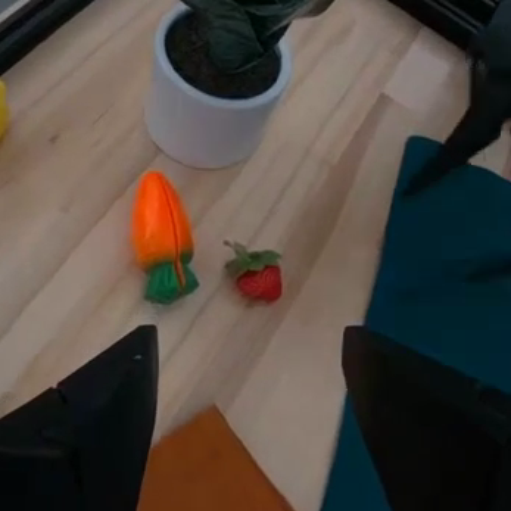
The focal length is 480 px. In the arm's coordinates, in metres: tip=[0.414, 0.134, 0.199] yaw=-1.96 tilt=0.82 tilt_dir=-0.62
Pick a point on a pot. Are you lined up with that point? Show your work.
Pot: pixel (211, 108)
Spot straight below the gripper: (150, 443)
Gap right in the image: about 0.020 m
Gap up in the image: about 0.194 m
Image right, in the arm's axes = (cos(yaw), sin(yaw)) = (cos(-1.96), sin(-1.96)) = (-0.379, -0.925)
Image up, in the arm's axes = (-sin(yaw), cos(yaw)) = (0.925, -0.379)
Move = gap right * image right + gap up * image up = 0.020 * (-0.379, -0.925) + 0.194 * (0.925, -0.379) = (0.172, -0.092) m
Target = tip + move = (0.414, 0.134) + (0.172, -0.092) = (0.586, 0.042) m
Distance to move = sqrt(0.172^2 + (-0.092)^2) = 0.195 m
Lined up (within 0.02 m)? 0.195 >= 0.02, so no
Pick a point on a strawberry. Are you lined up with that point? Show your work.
Strawberry: pixel (256, 276)
Spot straight below the gripper: (150, 443)
Gap right in the image: about 0.063 m
Gap up in the image: about 0.105 m
Image right, in the arm's axes = (cos(yaw), sin(yaw)) = (cos(-1.96), sin(-1.96)) = (-0.379, -0.925)
Image up, in the arm's axes = (-sin(yaw), cos(yaw)) = (0.925, -0.379)
Move = gap right * image right + gap up * image up = 0.063 * (-0.379, -0.925) + 0.105 * (0.925, -0.379) = (0.073, -0.098) m
Target = tip + move = (0.414, 0.134) + (0.073, -0.098) = (0.487, 0.036) m
Distance to move = sqrt(0.073^2 + (-0.098)^2) = 0.122 m
Lined up (within 0.02 m)? 0.122 >= 0.02, so no
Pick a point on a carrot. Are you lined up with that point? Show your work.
Carrot: pixel (162, 234)
Spot straight below the gripper: (150, 443)
Gap right in the image: about -0.002 m
Gap up in the image: about 0.121 m
Image right, in the arm's axes = (cos(yaw), sin(yaw)) = (cos(-1.96), sin(-1.96)) = (-0.379, -0.925)
Image up, in the arm's axes = (-sin(yaw), cos(yaw)) = (0.925, -0.379)
Move = gap right * image right + gap up * image up = -0.002 * (-0.379, -0.925) + 0.121 * (0.925, -0.379) = (0.113, -0.044) m
Target = tip + move = (0.414, 0.134) + (0.113, -0.044) = (0.527, 0.090) m
Distance to move = sqrt(0.113^2 + (-0.044)^2) = 0.121 m
Lined up (within 0.02 m)? 0.121 >= 0.02, so no
